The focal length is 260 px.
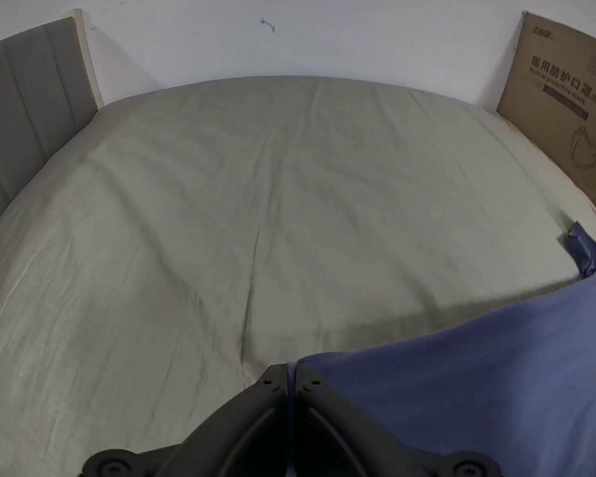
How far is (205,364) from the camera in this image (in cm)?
15.4

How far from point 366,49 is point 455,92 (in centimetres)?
38.6

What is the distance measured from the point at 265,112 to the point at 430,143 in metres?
0.309

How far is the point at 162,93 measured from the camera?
613mm

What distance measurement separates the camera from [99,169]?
330 millimetres

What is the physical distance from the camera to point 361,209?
266 millimetres

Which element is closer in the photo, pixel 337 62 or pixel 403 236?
pixel 403 236

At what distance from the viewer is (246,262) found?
214 millimetres

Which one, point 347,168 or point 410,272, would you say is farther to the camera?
point 347,168

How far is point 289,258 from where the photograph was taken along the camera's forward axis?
0.721ft

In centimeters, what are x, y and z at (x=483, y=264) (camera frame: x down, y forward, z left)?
(2.4, 22.4, -19.5)

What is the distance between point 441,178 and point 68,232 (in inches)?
19.78

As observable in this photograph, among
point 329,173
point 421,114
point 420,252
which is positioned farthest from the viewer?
point 421,114

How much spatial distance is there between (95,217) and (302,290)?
268mm

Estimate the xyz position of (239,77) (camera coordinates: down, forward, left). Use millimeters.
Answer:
(-521, 709, 184)

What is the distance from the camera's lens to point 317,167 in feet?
1.046

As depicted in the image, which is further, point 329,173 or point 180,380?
point 329,173

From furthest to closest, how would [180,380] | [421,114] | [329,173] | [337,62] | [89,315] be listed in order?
[337,62] → [421,114] → [329,173] → [89,315] → [180,380]

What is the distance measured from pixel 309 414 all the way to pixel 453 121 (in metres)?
0.694

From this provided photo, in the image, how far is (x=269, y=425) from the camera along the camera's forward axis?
6.7 cm

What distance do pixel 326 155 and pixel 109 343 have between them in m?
0.332

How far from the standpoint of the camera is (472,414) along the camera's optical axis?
0.377ft

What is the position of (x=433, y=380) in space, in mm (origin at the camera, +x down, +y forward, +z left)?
(83, 123, -81)
